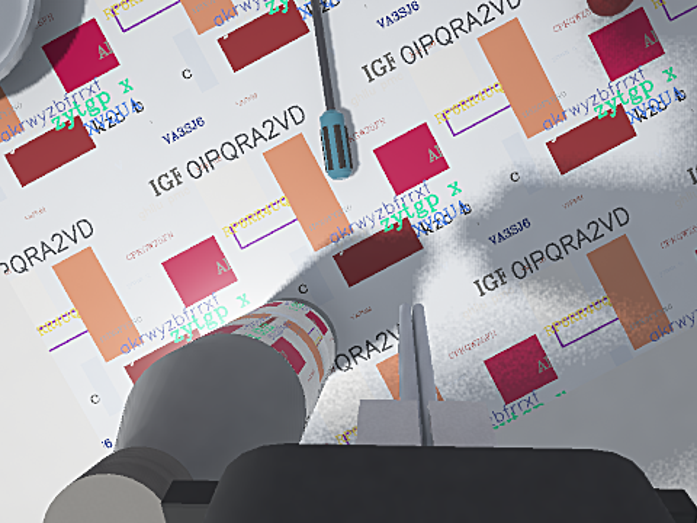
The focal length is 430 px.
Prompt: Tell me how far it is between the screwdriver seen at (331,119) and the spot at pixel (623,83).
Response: 7.3 inches.

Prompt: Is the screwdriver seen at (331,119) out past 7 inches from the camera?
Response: Yes.

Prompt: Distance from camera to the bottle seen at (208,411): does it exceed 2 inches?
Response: Yes.

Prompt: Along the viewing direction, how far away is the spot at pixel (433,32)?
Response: 10.6 inches.

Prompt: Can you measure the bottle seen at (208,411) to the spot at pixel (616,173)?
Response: 10.6 inches.

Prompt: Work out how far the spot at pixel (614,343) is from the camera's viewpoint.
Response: 10.5 inches.

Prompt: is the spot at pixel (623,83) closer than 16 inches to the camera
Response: Yes.

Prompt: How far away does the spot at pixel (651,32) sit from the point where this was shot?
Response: 10.1 inches.

